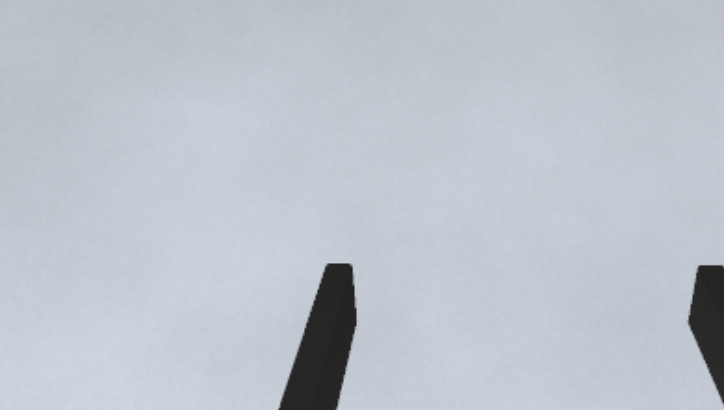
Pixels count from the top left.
estimated depth of the spot at pixel x=409, y=214 (cm) ... 14.0
the spot at pixel x=524, y=269 z distance from camera (cm) ... 13.5
depth of the spot at pixel x=244, y=84 (cm) ... 14.9
Distance (the spot at pixel x=509, y=160, the spot at pixel x=409, y=214) (cm) ... 2.3
distance from camera to the spot at pixel x=292, y=123 (cm) ... 14.7
spatial distance the spot at pixel x=524, y=269 to the spot at pixel x=219, y=41 (cm) ... 7.7
the spot at pixel x=554, y=39 range from camera (cm) ... 14.6
